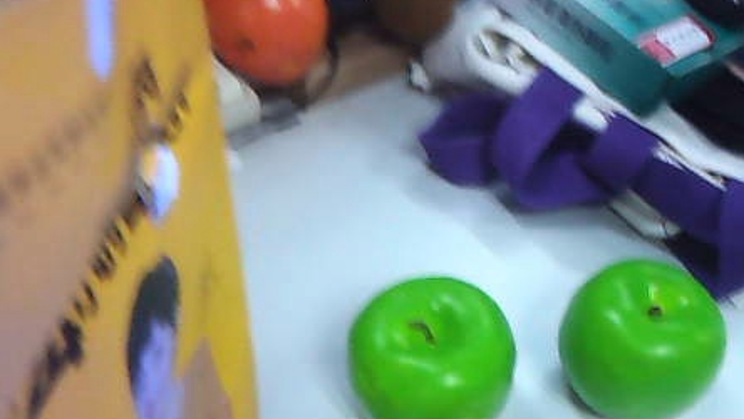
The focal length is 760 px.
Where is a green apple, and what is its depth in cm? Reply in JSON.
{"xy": [640, 327], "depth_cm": 35.1}
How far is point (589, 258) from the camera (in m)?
0.48
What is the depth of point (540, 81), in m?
0.47
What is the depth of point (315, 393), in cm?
38.6
